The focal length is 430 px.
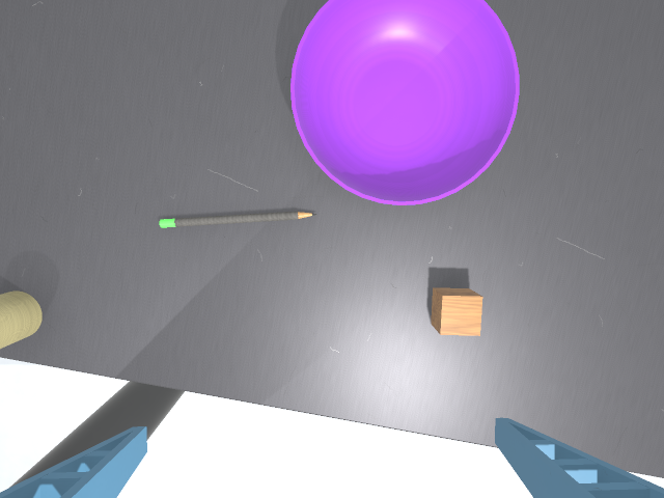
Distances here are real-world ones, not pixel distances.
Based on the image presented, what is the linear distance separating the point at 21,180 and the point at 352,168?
302mm

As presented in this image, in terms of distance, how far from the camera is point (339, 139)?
0.381m

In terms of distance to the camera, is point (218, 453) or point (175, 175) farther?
point (218, 453)

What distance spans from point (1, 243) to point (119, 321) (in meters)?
0.129

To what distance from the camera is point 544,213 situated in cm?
40.1

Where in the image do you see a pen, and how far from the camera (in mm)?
(233, 219), 391 mm

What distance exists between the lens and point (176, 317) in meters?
0.408

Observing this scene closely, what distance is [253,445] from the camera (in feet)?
3.527

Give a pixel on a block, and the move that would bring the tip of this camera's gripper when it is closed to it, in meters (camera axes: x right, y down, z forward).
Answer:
[457,311], offset (0.111, 0.003, 0.254)

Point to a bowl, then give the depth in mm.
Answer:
(405, 95), 385 mm

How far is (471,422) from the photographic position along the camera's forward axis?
0.421 meters

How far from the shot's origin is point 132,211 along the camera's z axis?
39.8 centimetres

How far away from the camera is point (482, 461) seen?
3.556 feet

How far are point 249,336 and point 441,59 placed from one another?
1.005 ft

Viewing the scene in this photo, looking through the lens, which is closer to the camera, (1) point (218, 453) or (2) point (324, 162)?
(2) point (324, 162)

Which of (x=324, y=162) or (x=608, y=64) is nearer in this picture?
(x=324, y=162)

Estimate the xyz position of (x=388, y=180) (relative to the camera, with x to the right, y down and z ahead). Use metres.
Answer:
(0.049, -0.060, 0.378)

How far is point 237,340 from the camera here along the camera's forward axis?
0.411 metres

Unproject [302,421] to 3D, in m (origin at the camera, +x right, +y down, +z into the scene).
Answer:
(-0.073, 0.428, 1.070)

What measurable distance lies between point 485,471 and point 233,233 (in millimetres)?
1014
